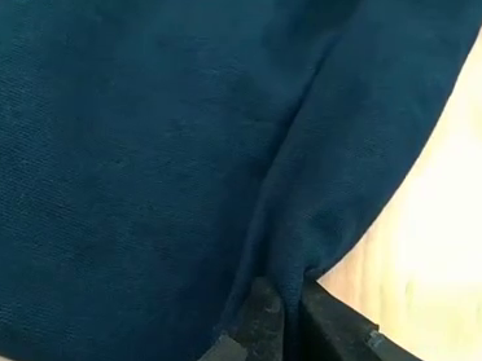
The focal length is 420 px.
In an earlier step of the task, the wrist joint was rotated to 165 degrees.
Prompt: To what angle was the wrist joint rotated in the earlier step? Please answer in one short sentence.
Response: The wrist joint was rotated to 165 degrees.

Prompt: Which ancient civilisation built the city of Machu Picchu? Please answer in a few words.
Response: The Inca civilisation

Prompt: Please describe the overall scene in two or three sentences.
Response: A dark blue cloth fills most of the view, with a raised fold running along its right side. Dark gripper fingers are visible at the bottom edge, where they meet the fabric. A pale, brightly lit surface resembling wood appears on the right.

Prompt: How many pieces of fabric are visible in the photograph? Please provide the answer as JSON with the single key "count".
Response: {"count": 1}

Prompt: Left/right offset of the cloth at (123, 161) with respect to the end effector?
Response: 0.041m left

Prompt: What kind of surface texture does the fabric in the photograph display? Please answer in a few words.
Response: A fine woven or knitted texture

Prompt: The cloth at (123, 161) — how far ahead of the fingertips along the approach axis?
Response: 0.010m

